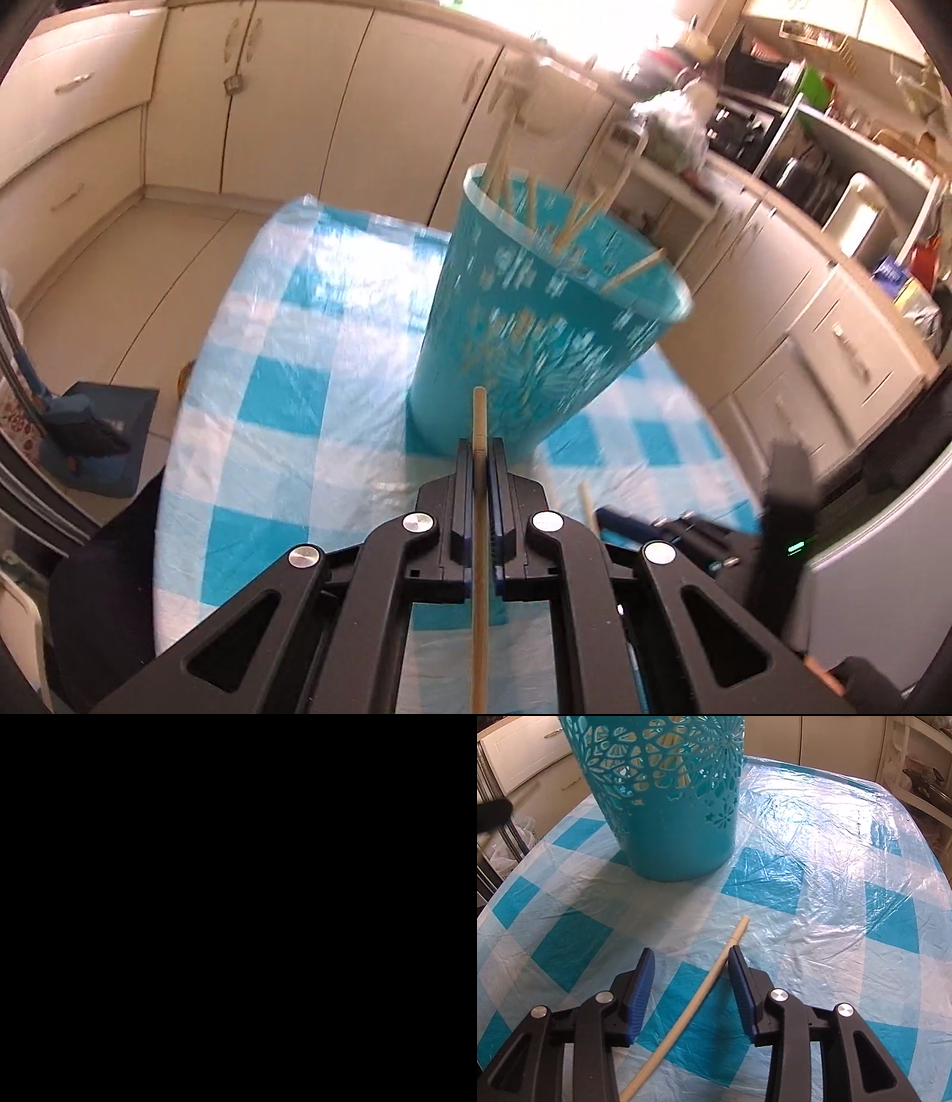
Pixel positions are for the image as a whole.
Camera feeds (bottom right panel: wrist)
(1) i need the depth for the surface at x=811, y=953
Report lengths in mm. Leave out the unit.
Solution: 128
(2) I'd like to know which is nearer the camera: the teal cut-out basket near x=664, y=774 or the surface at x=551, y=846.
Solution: teal cut-out basket near x=664, y=774
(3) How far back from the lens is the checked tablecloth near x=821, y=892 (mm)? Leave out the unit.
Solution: 155
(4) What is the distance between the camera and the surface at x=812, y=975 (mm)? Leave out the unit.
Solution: 120
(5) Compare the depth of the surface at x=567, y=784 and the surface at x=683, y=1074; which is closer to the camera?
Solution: surface at x=683, y=1074
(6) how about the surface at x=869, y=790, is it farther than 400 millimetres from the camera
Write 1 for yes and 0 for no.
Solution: 0
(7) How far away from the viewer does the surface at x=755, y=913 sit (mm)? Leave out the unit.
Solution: 149
